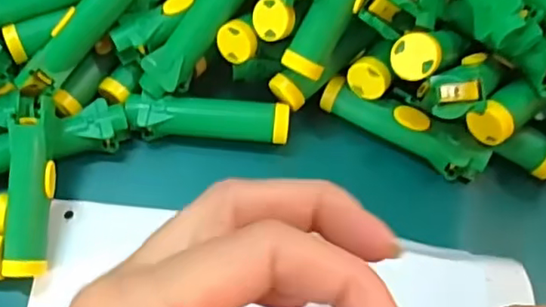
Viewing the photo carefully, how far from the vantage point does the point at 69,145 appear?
0.271 metres

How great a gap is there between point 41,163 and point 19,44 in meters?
0.066

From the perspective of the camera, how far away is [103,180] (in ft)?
0.971

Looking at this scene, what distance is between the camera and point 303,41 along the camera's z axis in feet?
0.876

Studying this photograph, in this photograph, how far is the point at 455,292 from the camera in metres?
0.246

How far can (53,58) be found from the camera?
271 millimetres

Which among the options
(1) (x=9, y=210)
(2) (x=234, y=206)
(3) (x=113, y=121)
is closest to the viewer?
(2) (x=234, y=206)

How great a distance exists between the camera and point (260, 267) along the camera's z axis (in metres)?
0.148

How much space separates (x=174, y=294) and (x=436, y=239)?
7.91 inches

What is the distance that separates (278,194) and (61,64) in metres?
0.153

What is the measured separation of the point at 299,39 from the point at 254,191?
113mm

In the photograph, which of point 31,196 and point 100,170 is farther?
point 100,170

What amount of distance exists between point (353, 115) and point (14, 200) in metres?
0.166

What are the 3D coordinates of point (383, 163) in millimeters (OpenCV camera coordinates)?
(54, 5, 302)

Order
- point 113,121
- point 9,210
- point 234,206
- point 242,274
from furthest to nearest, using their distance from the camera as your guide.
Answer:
point 113,121, point 9,210, point 234,206, point 242,274

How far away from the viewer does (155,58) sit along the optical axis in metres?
0.281

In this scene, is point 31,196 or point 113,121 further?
point 113,121

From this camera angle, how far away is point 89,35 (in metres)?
0.276

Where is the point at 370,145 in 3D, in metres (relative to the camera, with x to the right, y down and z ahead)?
(0.048, -0.004, 0.302)

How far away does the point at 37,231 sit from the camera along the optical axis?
0.254 meters

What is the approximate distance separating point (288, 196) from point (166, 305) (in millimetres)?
54

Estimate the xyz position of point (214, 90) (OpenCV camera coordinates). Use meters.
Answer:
(-0.031, -0.034, 0.313)

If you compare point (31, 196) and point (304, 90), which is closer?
point (31, 196)
